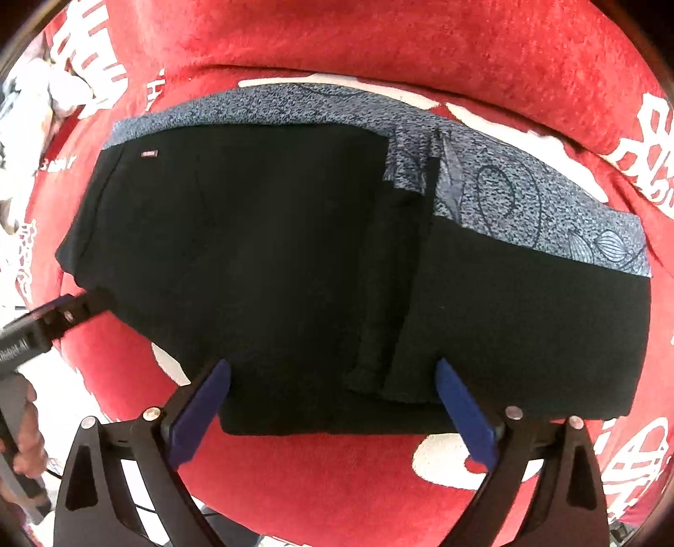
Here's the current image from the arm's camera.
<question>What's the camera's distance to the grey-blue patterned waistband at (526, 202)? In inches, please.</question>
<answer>The camera is 4.6in from the grey-blue patterned waistband at (526, 202).</answer>
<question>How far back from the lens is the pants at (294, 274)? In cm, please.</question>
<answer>It's roughly 13.0cm from the lens.</answer>
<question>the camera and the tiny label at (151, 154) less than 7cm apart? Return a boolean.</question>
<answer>false</answer>
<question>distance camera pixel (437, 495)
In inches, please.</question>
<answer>Looks like 5.4in.</answer>
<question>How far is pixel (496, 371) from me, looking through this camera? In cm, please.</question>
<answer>Maybe 11.0cm.</answer>
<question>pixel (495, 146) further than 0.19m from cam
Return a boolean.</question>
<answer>false</answer>
